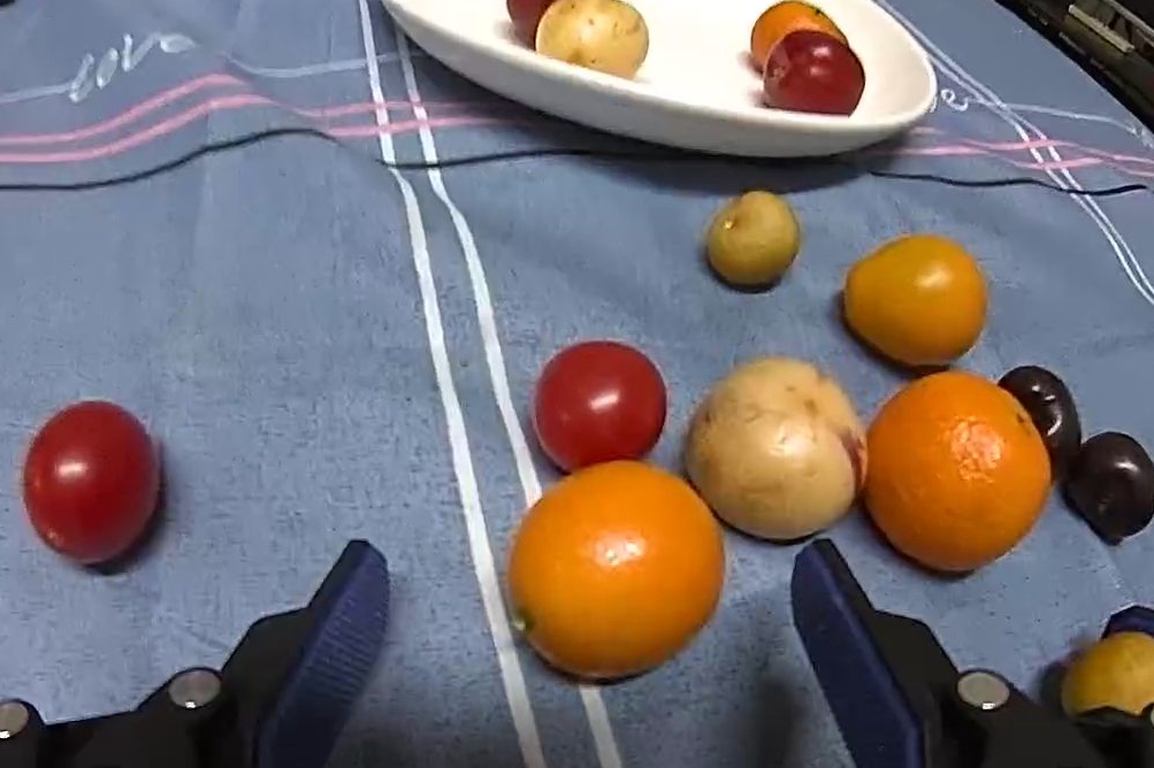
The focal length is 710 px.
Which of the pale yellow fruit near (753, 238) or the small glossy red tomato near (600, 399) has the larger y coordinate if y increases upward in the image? the pale yellow fruit
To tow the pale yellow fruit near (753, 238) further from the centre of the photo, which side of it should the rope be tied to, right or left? right
